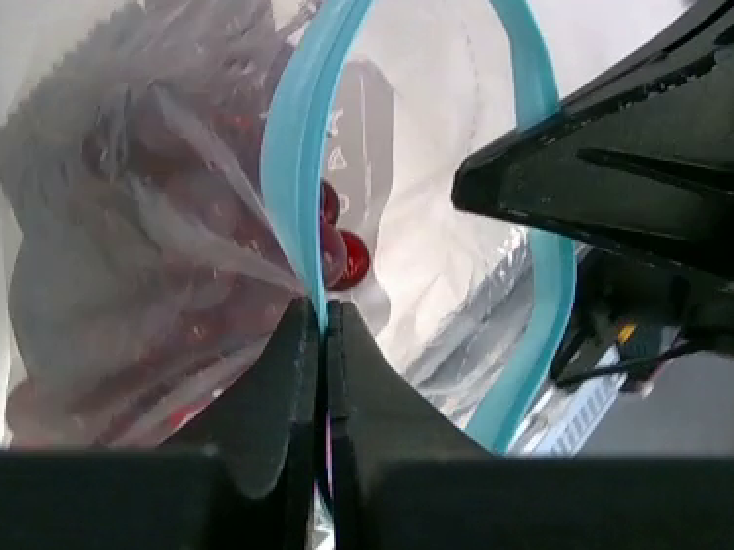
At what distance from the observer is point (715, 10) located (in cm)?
18.3

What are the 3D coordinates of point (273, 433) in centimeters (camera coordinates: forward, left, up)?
(8.2, 1.0, -1.7)

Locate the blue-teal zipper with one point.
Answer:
[307, 110]

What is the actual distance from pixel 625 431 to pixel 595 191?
48.5 centimetres

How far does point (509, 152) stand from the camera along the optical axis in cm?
20.5

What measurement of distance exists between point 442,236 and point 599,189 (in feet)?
0.947

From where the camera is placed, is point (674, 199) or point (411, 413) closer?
point (411, 413)

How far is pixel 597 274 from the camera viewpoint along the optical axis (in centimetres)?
58.1

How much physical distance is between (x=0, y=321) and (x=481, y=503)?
33.2 centimetres

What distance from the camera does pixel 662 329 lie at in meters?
0.608

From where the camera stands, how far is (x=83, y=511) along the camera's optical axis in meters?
0.032

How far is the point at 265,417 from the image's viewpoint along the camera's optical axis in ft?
0.285

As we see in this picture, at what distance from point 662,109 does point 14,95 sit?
0.261 metres

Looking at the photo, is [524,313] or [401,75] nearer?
[401,75]

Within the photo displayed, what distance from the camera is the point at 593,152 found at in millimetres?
198

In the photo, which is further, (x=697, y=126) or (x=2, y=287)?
(x=2, y=287)

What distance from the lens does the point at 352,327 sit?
0.124 m

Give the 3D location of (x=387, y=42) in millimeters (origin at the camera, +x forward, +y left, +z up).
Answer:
(449, -12, 139)
